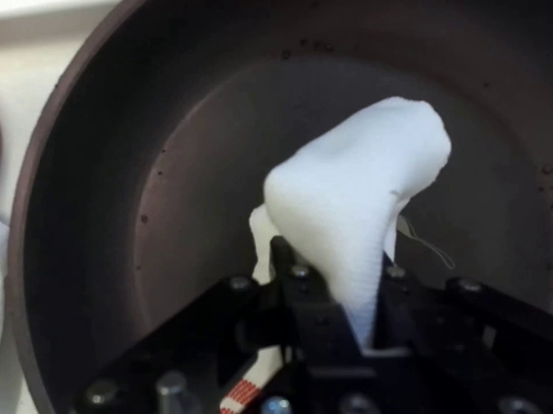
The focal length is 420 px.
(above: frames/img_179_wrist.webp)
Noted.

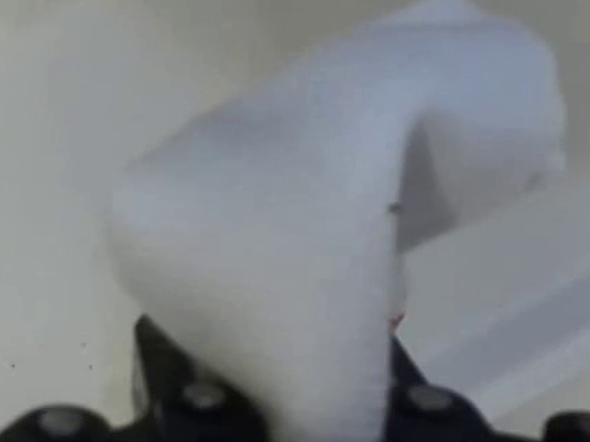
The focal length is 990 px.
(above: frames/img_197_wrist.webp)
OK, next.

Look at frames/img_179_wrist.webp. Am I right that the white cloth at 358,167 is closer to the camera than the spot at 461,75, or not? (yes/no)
yes
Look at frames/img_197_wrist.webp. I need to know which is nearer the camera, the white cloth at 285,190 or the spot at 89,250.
white cloth at 285,190
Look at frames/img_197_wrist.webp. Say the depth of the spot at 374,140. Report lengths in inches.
5.3
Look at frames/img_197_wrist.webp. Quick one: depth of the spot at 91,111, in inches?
11.7
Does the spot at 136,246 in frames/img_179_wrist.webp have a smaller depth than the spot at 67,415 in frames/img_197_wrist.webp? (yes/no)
no
